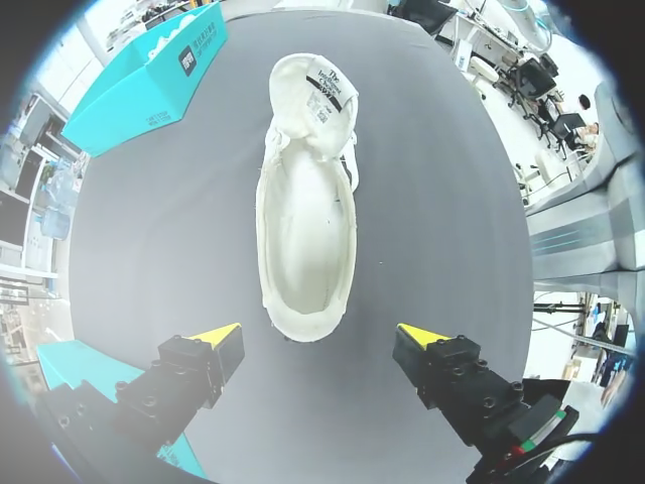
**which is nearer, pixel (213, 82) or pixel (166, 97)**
Pixel (166, 97)

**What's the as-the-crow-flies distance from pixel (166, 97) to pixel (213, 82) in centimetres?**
About 11.9 cm

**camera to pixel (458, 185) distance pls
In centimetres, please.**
About 27.0 cm

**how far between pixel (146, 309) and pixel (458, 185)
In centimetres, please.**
About 49.3 cm

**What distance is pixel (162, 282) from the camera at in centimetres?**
About 22.2 cm

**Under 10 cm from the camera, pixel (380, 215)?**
No

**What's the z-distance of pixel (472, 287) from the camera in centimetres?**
About 24.7 cm

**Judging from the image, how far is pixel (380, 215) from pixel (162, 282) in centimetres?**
About 29.6 cm

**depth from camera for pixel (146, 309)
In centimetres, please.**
About 21.4 cm

